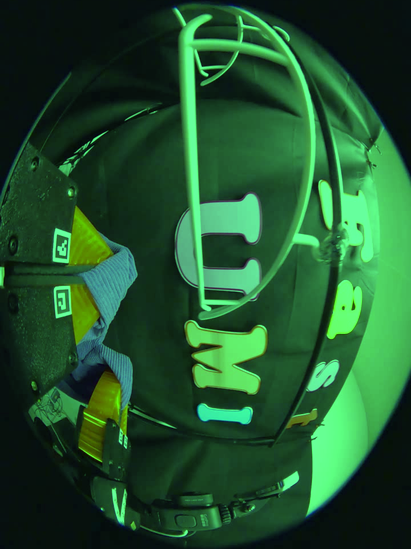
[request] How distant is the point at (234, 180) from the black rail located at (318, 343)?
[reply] I'd say 463 mm.
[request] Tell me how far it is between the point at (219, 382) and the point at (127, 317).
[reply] Around 450 mm, point to point.
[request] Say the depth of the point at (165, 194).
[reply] Approximately 486 mm.
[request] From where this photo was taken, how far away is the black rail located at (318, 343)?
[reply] I'd estimate 182 mm.
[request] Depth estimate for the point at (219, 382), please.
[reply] About 579 mm from the camera.
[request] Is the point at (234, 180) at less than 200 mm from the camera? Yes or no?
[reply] No.
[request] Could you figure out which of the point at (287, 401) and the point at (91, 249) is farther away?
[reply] The point at (287, 401) is farther.
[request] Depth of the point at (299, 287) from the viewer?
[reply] Depth: 480 mm.
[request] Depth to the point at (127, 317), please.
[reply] Depth: 604 mm.
